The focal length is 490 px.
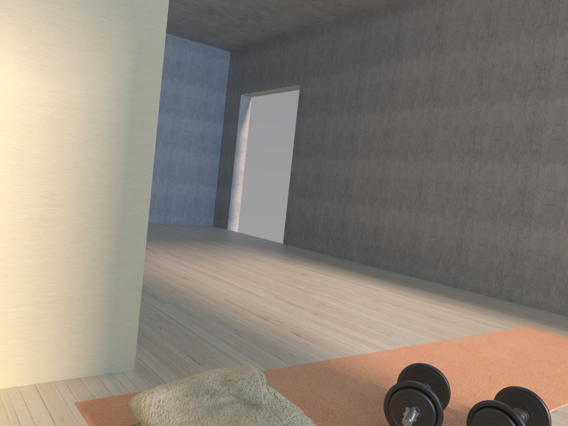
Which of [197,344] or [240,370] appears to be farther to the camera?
[197,344]

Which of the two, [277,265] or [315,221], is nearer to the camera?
[277,265]

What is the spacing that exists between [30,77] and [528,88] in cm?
371

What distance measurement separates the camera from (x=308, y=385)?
1.81 m

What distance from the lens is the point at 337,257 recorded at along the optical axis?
5.57 m

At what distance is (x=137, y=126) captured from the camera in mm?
1700

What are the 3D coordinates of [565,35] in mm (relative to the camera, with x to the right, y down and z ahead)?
(2135, -1344, 3731)

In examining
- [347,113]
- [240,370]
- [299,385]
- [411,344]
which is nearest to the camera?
[240,370]

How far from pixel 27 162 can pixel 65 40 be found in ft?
1.30

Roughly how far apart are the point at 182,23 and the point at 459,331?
5463 millimetres

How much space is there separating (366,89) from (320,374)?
402 cm

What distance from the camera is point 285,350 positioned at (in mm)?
2185

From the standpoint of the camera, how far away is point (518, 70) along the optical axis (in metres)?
4.01

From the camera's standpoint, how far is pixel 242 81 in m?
7.42

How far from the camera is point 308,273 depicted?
168 inches

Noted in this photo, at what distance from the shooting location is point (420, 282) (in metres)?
4.45

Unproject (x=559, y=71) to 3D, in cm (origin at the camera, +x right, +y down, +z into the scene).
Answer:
(210, -108, 375)

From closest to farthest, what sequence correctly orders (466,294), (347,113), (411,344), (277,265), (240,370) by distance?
1. (240,370)
2. (411,344)
3. (466,294)
4. (277,265)
5. (347,113)

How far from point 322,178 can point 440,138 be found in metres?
1.65

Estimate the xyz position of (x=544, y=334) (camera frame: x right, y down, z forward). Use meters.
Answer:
(1.58, 0.74, 2.98)

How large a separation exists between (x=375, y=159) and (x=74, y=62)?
3.99m

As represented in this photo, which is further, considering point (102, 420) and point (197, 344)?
point (197, 344)

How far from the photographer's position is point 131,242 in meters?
1.73
